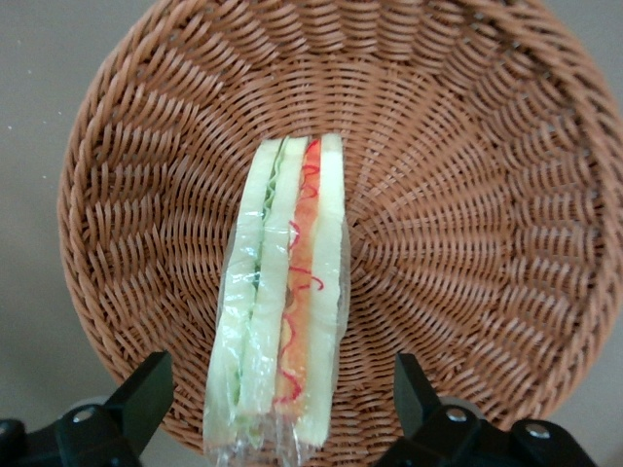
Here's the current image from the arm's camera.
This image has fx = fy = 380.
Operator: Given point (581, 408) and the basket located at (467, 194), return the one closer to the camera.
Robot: basket located at (467, 194)
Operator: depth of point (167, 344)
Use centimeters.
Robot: 23.9
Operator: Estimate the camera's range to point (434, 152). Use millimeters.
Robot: 218
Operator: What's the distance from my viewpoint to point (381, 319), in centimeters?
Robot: 24.4
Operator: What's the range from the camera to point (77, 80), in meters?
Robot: 0.235
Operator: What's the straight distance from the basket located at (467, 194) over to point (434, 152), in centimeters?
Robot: 3.2
